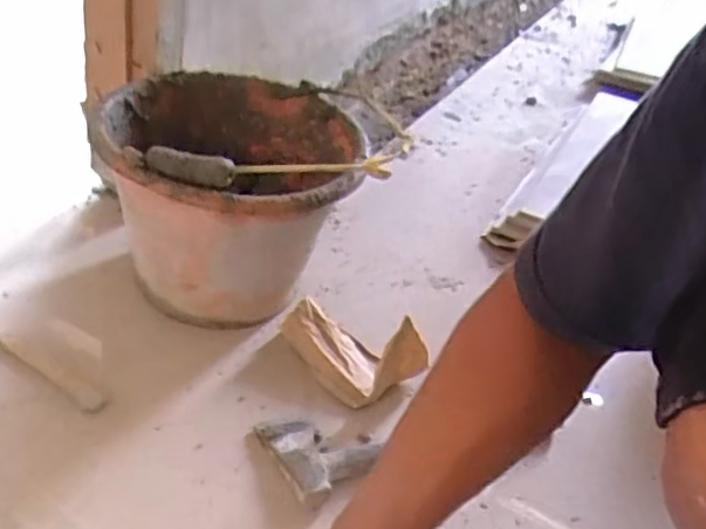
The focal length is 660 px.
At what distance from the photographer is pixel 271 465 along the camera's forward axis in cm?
57.1

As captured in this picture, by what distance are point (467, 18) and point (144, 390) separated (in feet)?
4.945

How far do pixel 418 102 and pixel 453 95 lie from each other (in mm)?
67

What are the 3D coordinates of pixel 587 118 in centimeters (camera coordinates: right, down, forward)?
(41.6, -26.7, 131.0)

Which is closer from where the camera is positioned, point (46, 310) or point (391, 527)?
point (391, 527)

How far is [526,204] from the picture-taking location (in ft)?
3.203

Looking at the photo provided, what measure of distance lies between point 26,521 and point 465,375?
349mm

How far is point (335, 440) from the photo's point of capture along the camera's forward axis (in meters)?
0.602

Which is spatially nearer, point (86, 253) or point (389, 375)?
point (389, 375)

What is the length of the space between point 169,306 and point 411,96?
854 mm

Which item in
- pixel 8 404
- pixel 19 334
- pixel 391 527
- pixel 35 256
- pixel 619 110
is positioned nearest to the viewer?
pixel 391 527

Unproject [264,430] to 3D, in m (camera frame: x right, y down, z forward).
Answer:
(-0.083, 0.151, 0.598)

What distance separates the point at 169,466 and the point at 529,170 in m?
0.811

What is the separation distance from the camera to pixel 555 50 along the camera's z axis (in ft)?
5.605

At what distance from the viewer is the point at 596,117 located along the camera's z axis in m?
1.291

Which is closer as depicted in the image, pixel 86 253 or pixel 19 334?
pixel 19 334

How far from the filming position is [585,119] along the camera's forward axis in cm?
131.7

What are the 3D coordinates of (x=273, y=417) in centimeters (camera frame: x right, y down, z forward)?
(-7.6, 14.4, 61.8)

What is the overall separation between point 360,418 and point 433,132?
69.0 centimetres

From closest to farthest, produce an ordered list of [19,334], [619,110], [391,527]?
[391,527], [19,334], [619,110]

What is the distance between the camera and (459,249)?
918 mm

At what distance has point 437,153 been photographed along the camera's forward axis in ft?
3.771

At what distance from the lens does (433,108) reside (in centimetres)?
129.3
